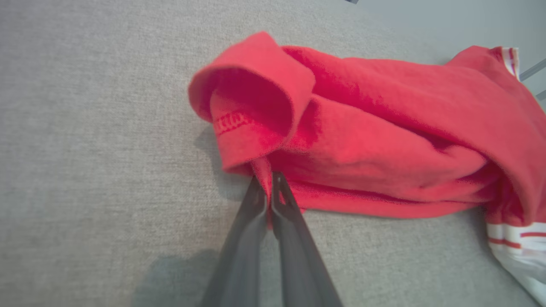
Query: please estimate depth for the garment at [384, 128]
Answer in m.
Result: About 0.099 meters
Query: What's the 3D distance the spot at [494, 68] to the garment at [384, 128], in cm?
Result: About 23.9 centimeters
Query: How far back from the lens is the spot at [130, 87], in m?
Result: About 0.110 meters
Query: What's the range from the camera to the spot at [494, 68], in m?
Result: About 0.216 meters
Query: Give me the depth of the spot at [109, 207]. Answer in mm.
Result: About 85 millimeters
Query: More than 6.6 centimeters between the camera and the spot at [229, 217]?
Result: Yep
